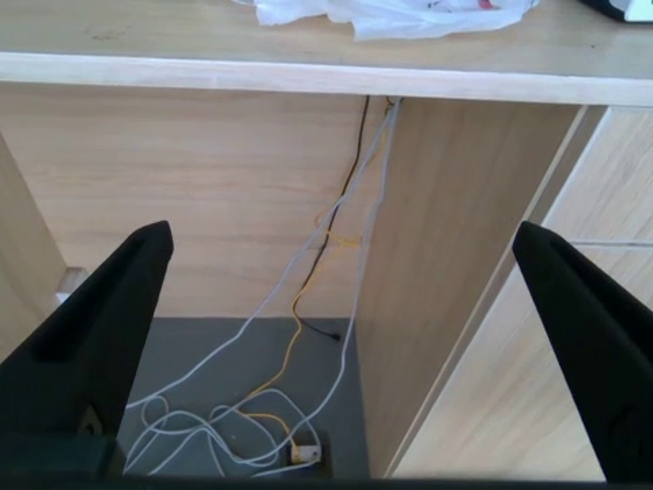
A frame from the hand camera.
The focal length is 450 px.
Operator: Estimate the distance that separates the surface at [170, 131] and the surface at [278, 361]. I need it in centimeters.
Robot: 65.2 centimeters
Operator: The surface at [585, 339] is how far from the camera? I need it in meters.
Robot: 0.099 meters
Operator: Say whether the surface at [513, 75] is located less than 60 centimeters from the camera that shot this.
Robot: yes
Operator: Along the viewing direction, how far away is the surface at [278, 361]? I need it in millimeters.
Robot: 1199 millimeters
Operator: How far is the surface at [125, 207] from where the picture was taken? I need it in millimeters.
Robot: 987 millimeters
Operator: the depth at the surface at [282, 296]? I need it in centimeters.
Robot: 122.1 centimeters
